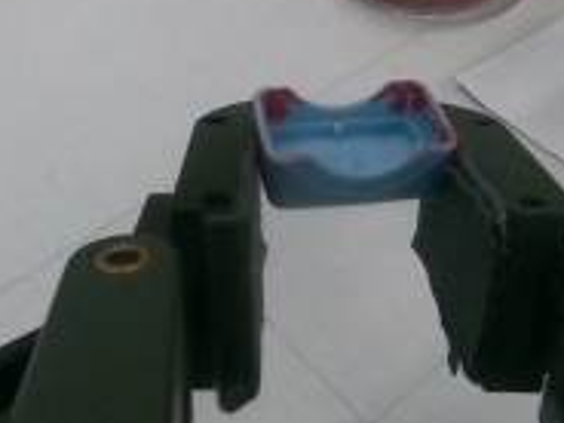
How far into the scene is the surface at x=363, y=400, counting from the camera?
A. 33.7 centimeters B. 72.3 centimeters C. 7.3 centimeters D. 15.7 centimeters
D. 15.7 centimeters

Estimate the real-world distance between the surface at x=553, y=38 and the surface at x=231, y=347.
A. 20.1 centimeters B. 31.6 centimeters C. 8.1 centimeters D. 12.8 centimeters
A. 20.1 centimeters

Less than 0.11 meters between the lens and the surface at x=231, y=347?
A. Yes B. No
A. Yes

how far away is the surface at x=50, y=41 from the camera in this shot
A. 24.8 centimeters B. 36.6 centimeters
A. 24.8 centimeters

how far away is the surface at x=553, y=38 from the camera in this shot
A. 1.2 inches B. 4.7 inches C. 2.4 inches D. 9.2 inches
D. 9.2 inches

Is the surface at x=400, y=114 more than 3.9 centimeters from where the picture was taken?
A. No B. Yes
B. Yes

